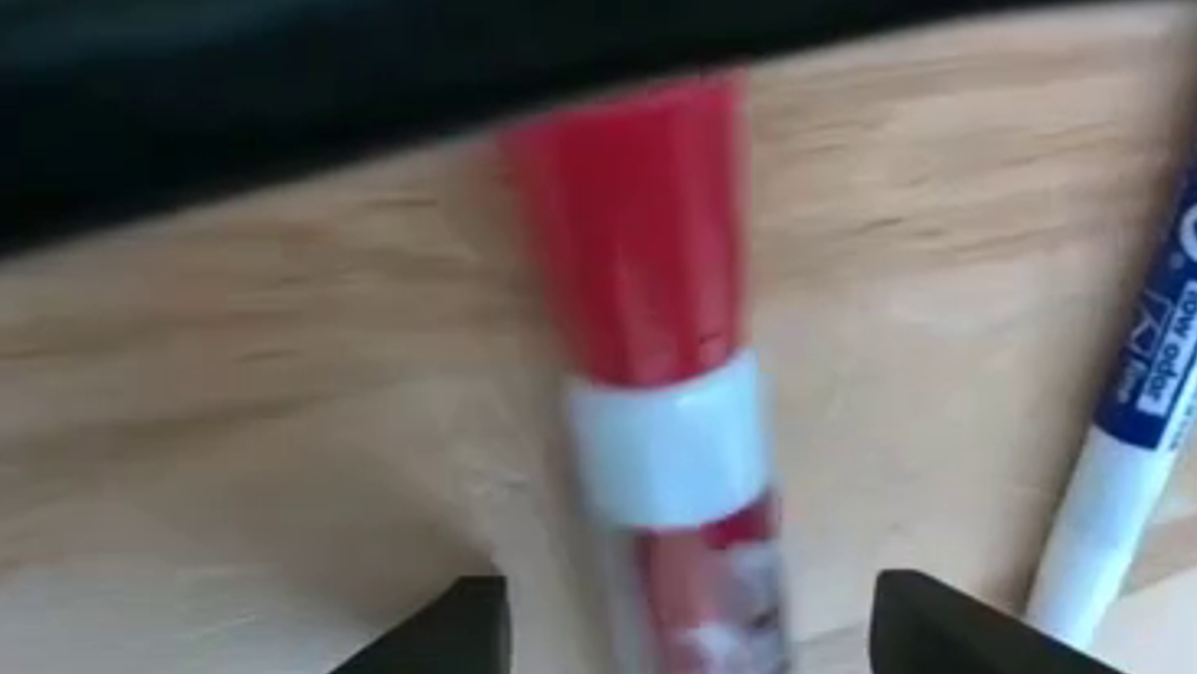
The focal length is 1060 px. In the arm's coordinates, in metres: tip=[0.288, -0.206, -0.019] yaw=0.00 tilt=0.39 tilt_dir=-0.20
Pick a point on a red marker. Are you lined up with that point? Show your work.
Red marker: pixel (675, 629)
Where the gripper would land: (700, 626)
Error right in the image ≈ -0.010 m
Error up in the image ≈ 0.010 m
Image right, in the arm's axes = (cos(yaw), sin(yaw)) = (cos(0.00), sin(0.00)) = (1.000, 0.000)
Image up, in the arm's axes = (-sin(yaw), cos(yaw)) = (0.000, 1.000)
Move = error right × image right + error up × image up = -0.010 × (1.000, 0.000) + 0.010 × (0.000, 1.000) = (-0.010, 0.010) m
Target = tip + move = (0.288, -0.206) + (-0.010, 0.010) = (0.278, -0.196) m
Distance to move = √((-0.010)² + 0.010²) = 0.014 m
Lined up (within 0.02 m)? 0.014 < 0.02, so yes
